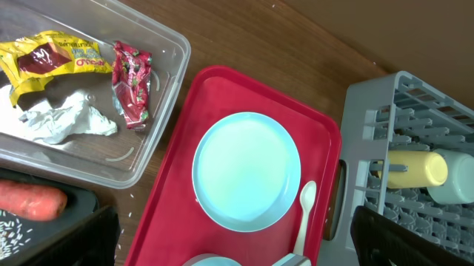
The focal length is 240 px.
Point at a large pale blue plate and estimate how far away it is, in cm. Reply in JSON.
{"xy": [246, 163], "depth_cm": 39.4}
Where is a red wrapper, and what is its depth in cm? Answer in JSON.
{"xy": [132, 63], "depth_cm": 32.9}
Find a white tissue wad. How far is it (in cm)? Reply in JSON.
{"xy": [76, 118], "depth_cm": 30.0}
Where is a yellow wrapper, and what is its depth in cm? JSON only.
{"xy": [47, 55], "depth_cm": 26.7}
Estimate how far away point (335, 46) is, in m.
0.50
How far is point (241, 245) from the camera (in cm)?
37.8
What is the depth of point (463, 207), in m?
0.53
